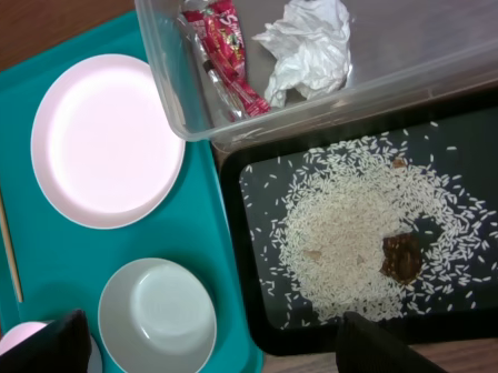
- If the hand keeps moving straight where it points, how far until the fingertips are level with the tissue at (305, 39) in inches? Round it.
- 10 inches
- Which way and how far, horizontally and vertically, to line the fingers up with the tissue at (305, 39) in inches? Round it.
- 3 inches right, then 3 inches up
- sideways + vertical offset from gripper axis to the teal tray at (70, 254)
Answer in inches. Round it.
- 7 inches left, then 6 inches down
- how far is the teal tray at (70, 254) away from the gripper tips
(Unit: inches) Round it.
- 14 inches
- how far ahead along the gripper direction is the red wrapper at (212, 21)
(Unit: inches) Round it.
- 12 inches
